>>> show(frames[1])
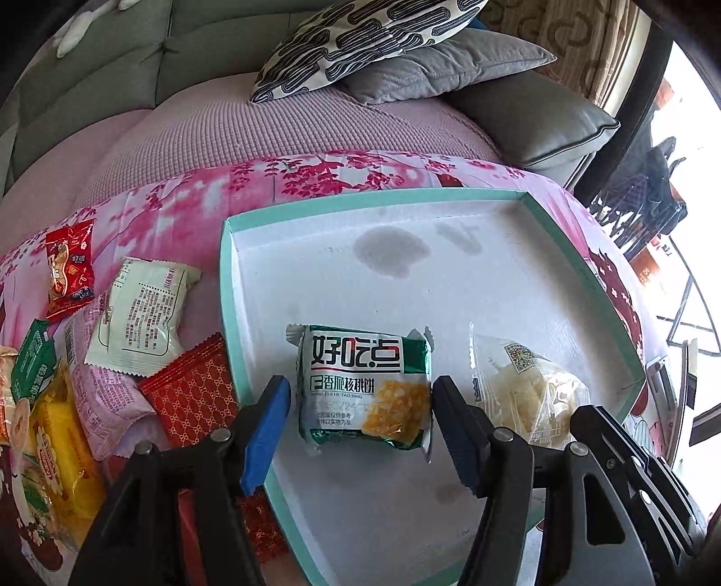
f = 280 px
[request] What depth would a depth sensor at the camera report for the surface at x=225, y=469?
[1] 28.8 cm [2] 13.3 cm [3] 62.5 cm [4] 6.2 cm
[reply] 4
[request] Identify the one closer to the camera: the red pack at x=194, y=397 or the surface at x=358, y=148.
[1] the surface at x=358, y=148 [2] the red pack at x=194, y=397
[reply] 2
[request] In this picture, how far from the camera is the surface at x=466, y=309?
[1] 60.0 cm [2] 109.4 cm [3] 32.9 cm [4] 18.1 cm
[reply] 4
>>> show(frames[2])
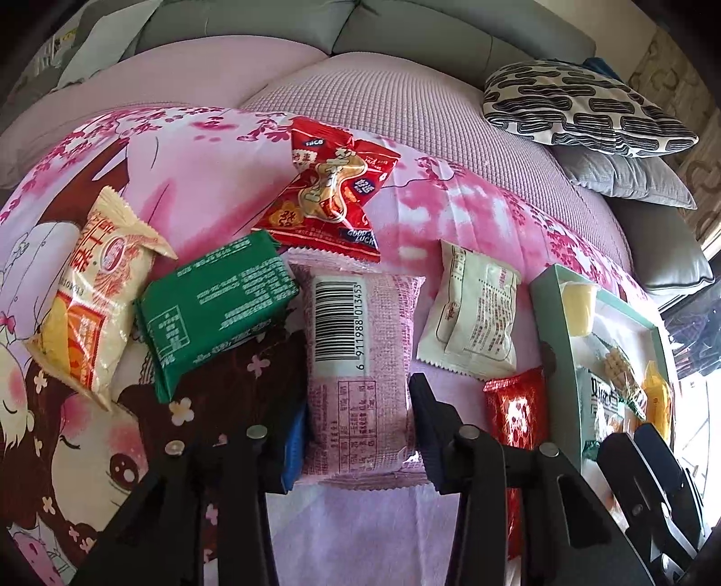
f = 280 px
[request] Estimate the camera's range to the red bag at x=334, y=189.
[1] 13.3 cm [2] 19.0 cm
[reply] 1
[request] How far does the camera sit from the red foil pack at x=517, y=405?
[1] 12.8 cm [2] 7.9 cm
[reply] 1
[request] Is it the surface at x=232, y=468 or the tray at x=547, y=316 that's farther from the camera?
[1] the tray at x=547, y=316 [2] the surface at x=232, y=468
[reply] 1
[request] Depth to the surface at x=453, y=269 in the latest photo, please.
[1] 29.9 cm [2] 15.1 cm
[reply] 2
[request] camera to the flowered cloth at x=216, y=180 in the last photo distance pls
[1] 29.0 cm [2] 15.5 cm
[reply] 2
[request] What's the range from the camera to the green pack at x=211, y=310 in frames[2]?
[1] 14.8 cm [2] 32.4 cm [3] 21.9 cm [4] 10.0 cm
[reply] 4
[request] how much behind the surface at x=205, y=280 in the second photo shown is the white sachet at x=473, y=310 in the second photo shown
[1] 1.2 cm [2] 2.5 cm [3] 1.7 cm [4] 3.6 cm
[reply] 4
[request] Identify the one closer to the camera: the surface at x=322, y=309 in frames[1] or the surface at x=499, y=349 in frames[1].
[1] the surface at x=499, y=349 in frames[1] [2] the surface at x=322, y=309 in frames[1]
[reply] 1
